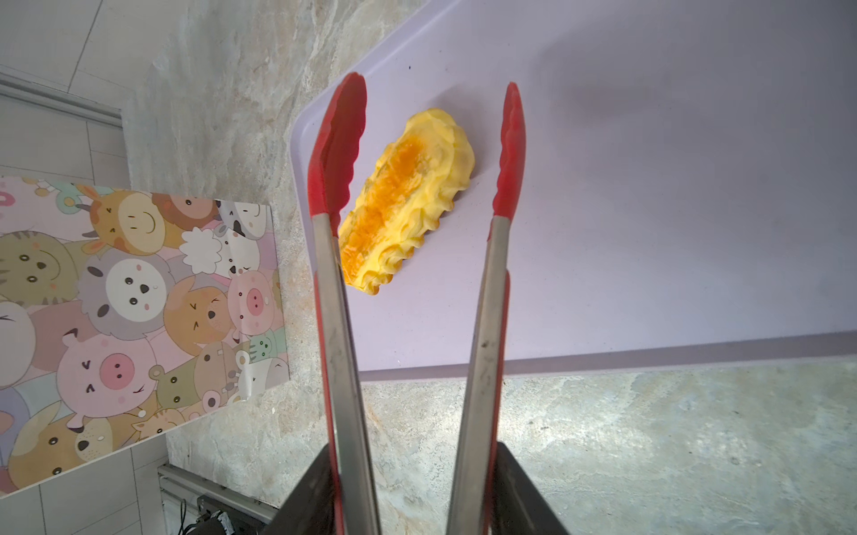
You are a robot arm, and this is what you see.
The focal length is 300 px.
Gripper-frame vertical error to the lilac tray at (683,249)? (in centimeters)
up by 3.1
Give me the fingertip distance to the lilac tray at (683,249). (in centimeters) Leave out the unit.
18.2
